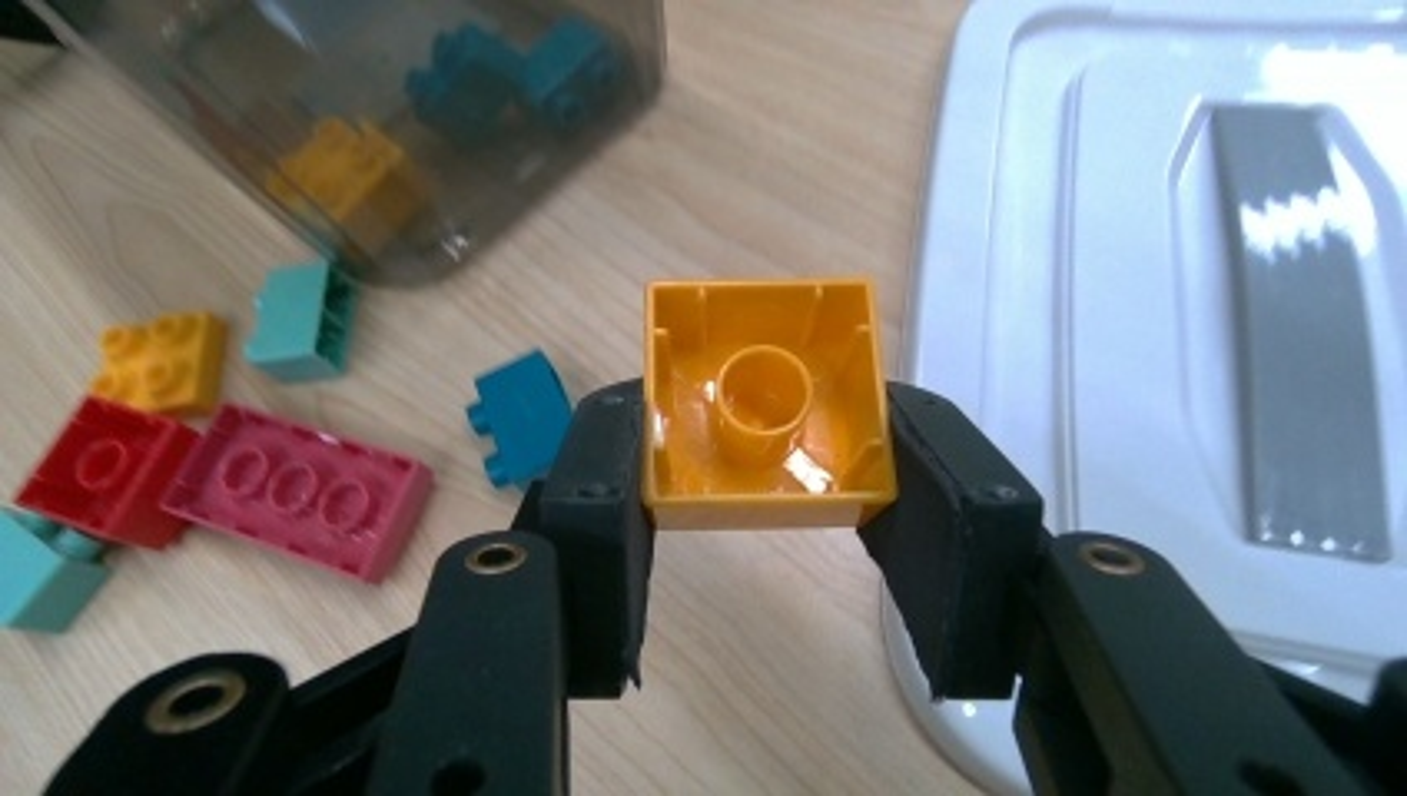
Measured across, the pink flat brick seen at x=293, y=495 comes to 31 mm.
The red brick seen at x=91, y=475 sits 184 mm from the camera.
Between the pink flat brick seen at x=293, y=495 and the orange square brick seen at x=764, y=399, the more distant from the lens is the pink flat brick.
